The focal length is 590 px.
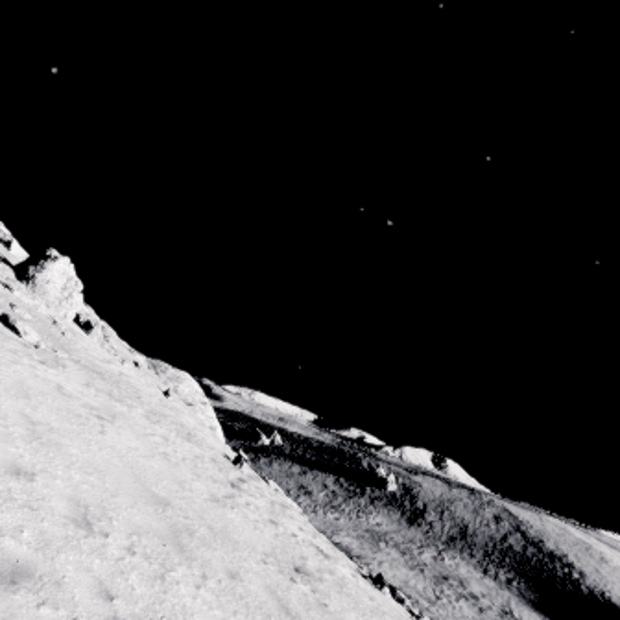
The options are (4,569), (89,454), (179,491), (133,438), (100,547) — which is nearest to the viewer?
(4,569)

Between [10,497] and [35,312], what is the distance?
613 inches

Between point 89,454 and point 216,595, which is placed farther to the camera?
point 89,454

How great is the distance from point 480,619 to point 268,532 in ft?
182

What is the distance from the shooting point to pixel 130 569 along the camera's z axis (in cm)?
748

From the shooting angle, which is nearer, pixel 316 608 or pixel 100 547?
pixel 100 547

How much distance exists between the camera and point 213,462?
64.6ft

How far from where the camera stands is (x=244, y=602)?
9222 millimetres

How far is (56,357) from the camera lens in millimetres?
16389

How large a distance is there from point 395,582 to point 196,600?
59.9 meters

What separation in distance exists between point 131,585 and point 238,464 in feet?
54.8

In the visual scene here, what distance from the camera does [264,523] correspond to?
16.1m

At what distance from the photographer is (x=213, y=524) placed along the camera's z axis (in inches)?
483

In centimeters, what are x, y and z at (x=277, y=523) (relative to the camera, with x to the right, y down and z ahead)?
(-102, 609, 1741)

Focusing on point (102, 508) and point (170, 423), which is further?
point (170, 423)

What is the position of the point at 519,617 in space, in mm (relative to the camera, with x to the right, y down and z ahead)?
(22823, 33940, 70483)

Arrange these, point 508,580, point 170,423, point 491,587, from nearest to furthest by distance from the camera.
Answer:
point 170,423
point 491,587
point 508,580

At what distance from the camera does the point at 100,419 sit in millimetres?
13568

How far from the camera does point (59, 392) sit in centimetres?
1310

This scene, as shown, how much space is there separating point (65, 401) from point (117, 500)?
164 inches

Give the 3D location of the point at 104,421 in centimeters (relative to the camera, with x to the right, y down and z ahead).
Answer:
(-488, 260, 1368)

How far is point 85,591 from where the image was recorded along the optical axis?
6.22 metres

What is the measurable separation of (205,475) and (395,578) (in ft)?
176
